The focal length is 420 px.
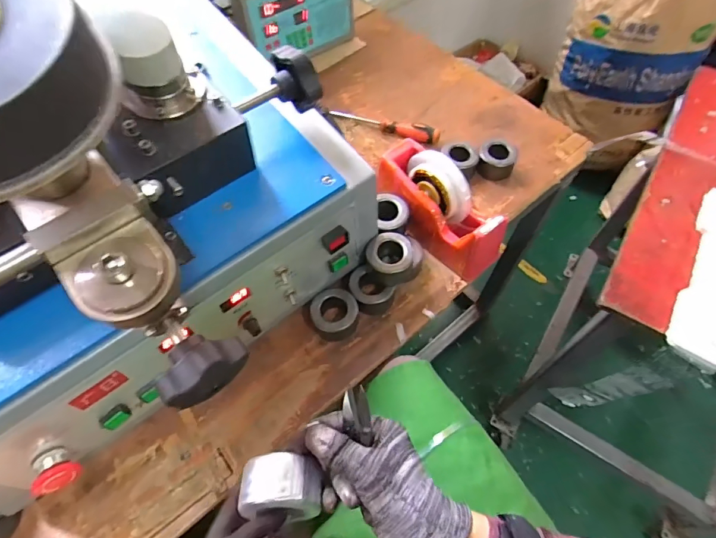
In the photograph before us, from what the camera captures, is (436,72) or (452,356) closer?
(436,72)

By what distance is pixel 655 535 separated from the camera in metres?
0.921

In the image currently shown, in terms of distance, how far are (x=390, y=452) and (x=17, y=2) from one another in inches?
13.53

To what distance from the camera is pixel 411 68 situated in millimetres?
808

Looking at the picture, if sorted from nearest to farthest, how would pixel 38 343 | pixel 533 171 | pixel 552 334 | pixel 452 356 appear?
pixel 38 343
pixel 533 171
pixel 552 334
pixel 452 356

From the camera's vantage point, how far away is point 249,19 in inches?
28.40

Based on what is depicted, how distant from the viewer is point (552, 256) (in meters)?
1.320

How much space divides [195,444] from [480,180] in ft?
1.822

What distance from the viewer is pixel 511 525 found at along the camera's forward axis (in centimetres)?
31.1

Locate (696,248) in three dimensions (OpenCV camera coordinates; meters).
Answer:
(0.454, -0.028, 0.567)

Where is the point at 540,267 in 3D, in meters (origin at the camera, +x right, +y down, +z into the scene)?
(0.591, -0.005, 1.369)

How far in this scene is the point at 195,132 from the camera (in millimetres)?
373

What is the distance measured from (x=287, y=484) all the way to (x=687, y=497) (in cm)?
90.3

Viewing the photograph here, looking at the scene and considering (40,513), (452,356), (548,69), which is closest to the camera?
(40,513)

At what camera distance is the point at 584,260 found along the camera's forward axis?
1.139m

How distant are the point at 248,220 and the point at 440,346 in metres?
0.872

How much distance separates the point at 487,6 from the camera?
1.529 meters

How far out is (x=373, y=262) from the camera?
54.0 centimetres

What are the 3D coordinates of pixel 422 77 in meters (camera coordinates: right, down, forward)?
(0.121, -0.359, 0.794)

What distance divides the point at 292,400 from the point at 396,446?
8.72 inches

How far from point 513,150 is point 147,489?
674 millimetres

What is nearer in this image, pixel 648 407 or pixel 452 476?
pixel 452 476

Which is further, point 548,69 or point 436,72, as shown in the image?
point 548,69
